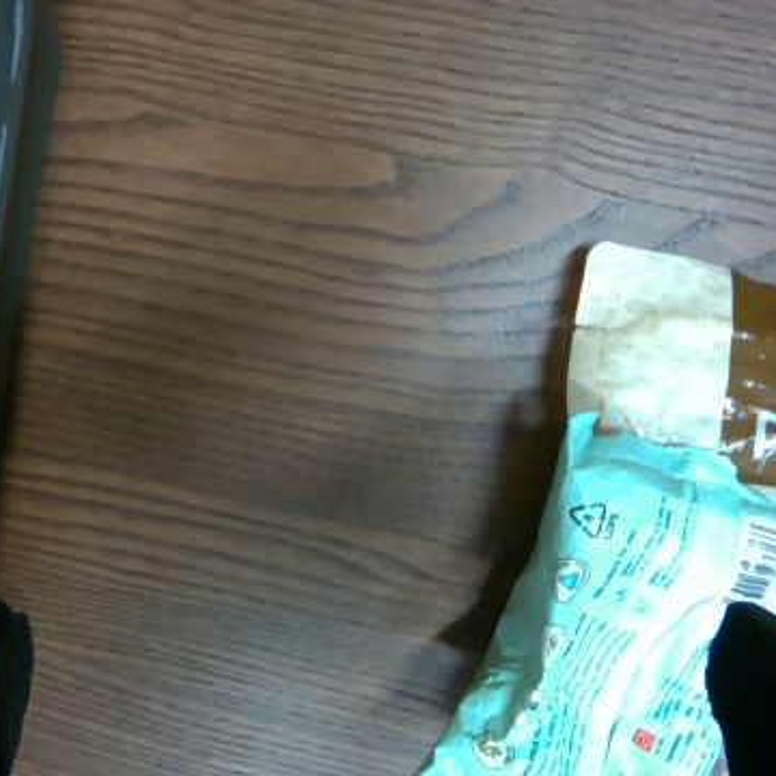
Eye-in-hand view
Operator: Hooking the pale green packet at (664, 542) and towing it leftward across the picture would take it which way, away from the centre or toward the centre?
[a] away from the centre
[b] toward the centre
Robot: b
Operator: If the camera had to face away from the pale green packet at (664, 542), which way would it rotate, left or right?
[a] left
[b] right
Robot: a
